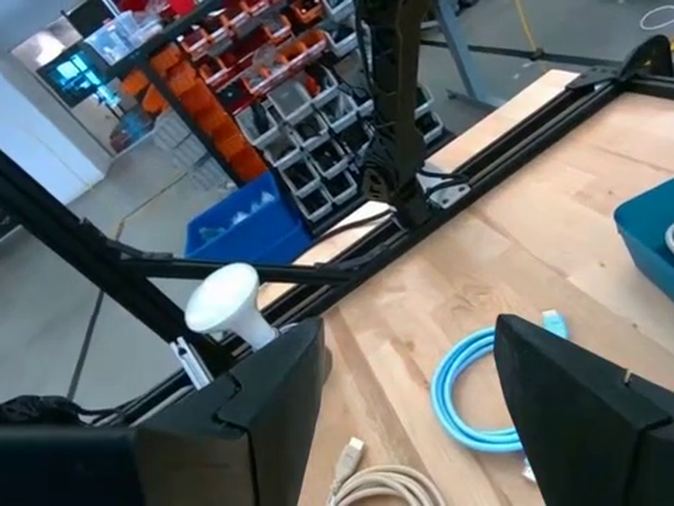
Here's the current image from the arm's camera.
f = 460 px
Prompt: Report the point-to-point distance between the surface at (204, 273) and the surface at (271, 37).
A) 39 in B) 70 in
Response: B) 70 in

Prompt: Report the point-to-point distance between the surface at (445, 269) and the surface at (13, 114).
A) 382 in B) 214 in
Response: B) 214 in

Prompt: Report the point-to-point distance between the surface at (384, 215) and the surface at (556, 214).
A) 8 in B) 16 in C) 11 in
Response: C) 11 in

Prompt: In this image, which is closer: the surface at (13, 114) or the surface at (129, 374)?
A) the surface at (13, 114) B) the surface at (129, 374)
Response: B) the surface at (129, 374)

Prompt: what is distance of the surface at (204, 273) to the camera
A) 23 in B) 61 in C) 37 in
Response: A) 23 in

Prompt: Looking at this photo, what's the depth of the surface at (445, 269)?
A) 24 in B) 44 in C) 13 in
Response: A) 24 in

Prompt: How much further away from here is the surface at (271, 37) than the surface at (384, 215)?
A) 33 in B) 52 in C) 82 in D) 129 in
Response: B) 52 in

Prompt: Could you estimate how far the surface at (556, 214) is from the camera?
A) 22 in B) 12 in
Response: A) 22 in

